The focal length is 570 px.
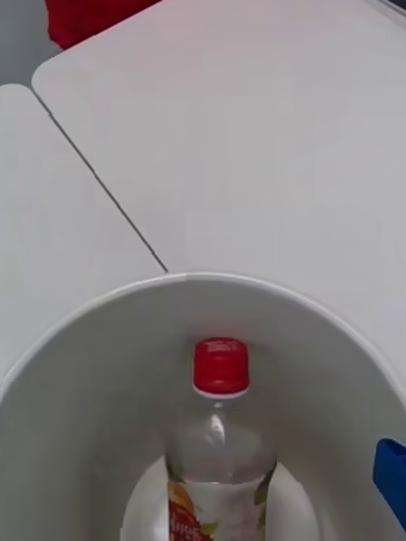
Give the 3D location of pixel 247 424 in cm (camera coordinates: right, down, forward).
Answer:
(2.5, 8.7, 31.6)

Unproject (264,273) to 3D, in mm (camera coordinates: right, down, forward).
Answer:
(59, 3, 553)

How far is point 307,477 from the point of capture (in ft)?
1.37

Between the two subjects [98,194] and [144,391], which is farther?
[98,194]

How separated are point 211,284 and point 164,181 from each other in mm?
348

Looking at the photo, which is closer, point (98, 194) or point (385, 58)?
point (98, 194)

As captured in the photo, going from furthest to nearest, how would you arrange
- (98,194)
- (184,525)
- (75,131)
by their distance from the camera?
(75,131) > (98,194) > (184,525)

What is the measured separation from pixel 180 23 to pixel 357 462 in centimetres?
63.0

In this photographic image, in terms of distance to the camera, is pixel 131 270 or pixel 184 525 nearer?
pixel 184 525

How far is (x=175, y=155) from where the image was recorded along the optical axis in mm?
639

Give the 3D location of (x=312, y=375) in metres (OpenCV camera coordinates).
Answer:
(0.060, 0.058, 0.314)

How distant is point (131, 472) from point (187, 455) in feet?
0.42

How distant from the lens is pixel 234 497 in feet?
1.00

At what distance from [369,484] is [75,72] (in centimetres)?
61.2

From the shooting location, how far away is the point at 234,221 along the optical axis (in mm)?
587

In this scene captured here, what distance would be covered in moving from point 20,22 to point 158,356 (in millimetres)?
1394

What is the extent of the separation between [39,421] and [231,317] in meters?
0.12

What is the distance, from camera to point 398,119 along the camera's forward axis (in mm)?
640

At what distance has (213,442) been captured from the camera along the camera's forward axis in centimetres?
30.8

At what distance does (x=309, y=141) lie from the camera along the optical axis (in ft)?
2.08

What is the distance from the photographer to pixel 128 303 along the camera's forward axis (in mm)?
295

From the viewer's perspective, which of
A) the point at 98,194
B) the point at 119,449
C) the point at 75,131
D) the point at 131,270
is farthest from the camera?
the point at 75,131

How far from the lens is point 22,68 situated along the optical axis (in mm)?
1541
